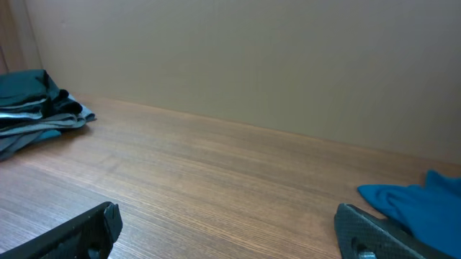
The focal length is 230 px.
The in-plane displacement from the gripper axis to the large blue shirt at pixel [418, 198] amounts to 29.9 cm right and 18.1 cm down.
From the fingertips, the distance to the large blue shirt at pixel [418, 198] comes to 41.2 cm.
